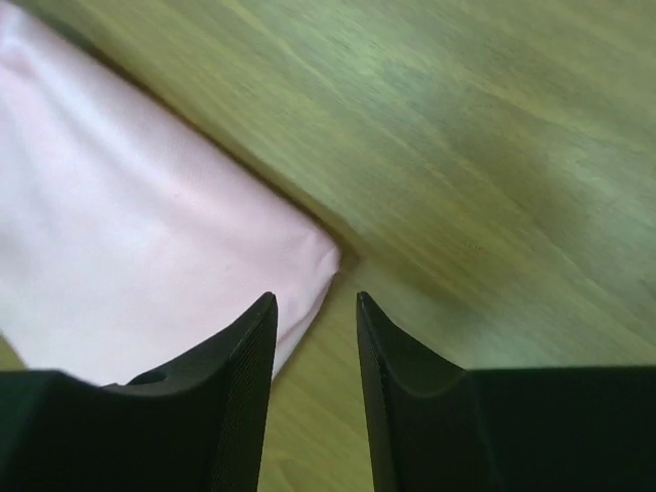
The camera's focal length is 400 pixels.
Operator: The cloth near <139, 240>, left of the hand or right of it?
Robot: left
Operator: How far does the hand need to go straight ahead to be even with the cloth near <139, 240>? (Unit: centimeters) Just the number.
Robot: 5.2
